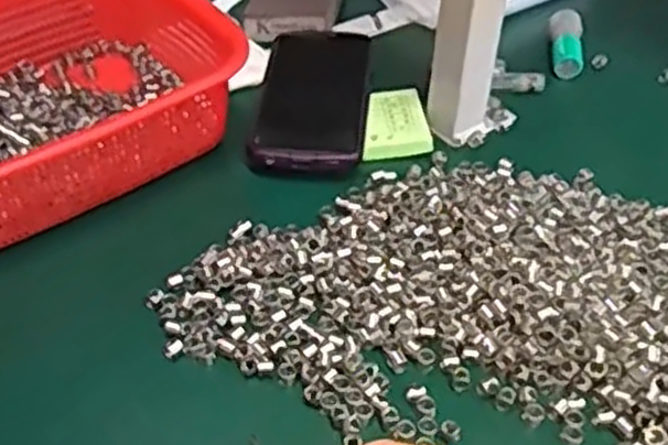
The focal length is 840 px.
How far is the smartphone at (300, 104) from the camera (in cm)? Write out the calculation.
Edge pixels: (307, 31), (307, 176)
Real span across the view ≈ 10.5 cm
Span in pixels = 176 − 31 = 145 px
Depth = focal length × real span / span in pixels = 840 × 10.5 / 145 = 60.8 cm
